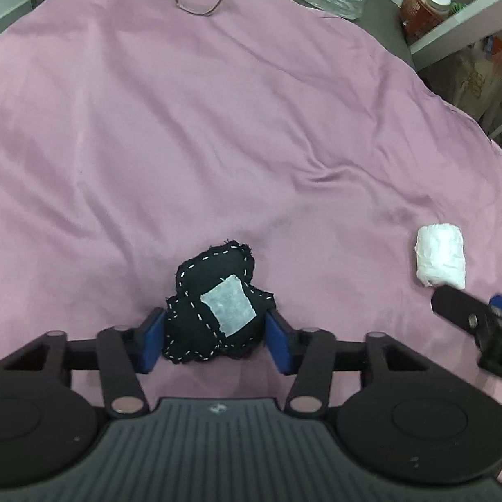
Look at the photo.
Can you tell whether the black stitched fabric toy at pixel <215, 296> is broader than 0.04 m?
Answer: yes
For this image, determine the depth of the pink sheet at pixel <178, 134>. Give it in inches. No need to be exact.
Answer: ~7 in
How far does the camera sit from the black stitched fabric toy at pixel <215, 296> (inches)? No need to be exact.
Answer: ~5 in
